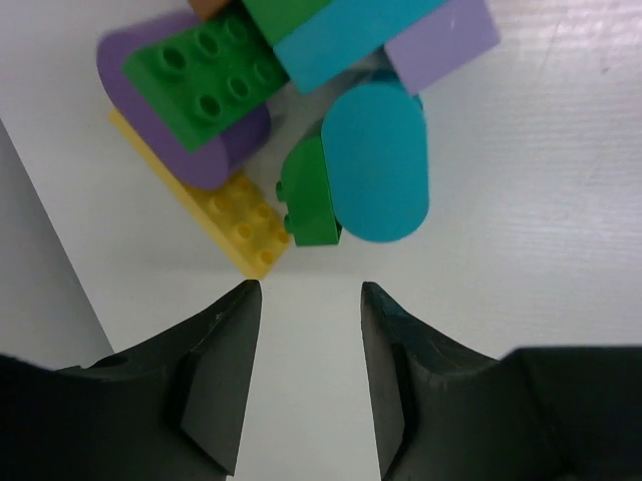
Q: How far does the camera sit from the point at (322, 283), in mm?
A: 222
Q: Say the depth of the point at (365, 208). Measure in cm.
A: 16.3
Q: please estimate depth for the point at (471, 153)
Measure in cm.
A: 17.0
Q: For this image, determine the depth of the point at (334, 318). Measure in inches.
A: 9.2
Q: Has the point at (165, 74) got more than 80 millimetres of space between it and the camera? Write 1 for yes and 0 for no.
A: 1
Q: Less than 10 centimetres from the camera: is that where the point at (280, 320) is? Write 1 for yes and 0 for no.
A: 0
